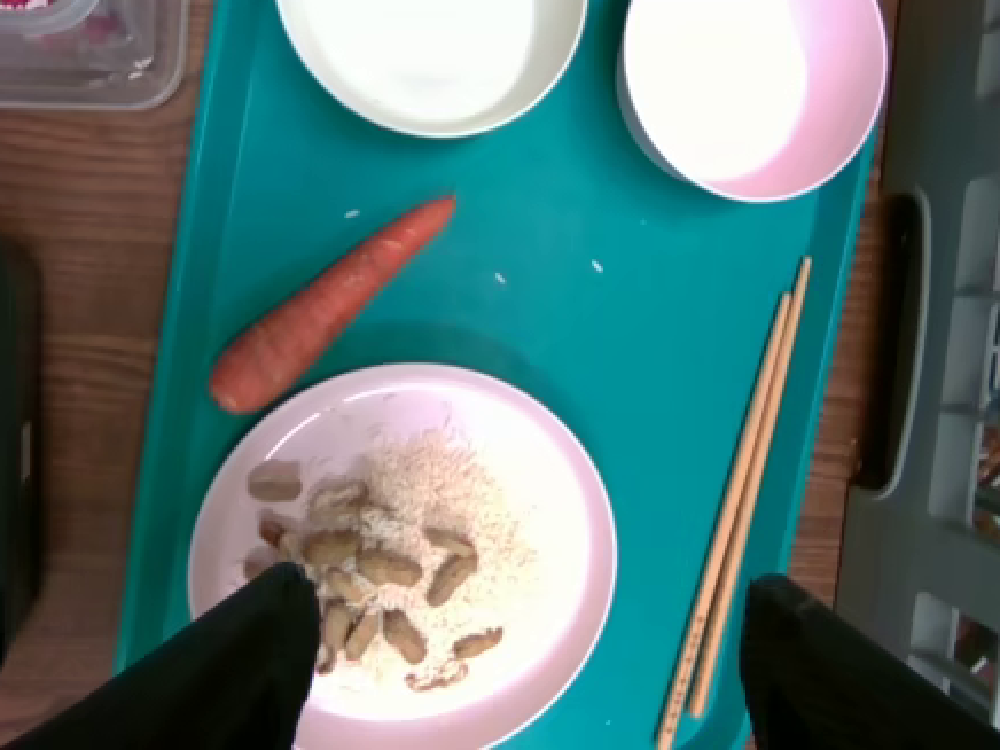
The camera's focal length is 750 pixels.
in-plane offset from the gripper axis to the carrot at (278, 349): 0.102m left and 0.064m down.
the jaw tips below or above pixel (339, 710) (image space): Above.
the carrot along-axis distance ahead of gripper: 0.196m.
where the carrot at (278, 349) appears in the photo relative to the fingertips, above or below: Above.
